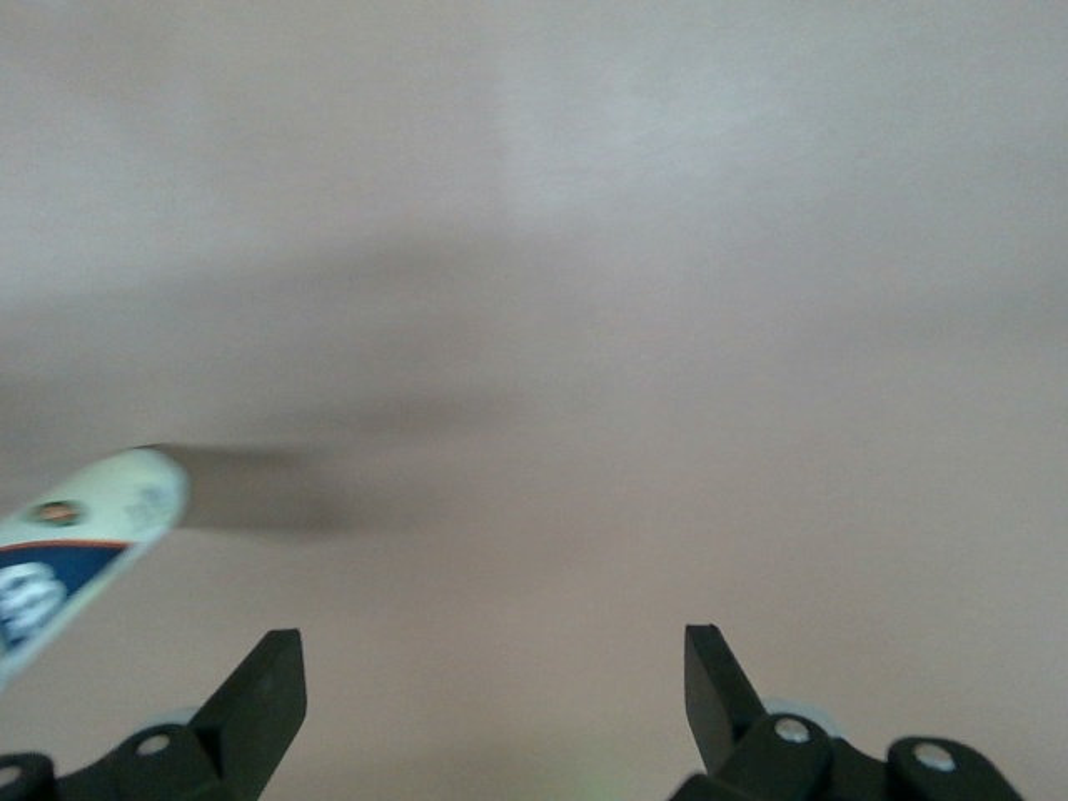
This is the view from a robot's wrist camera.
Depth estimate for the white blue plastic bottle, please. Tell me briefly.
That's 15.1 inches.
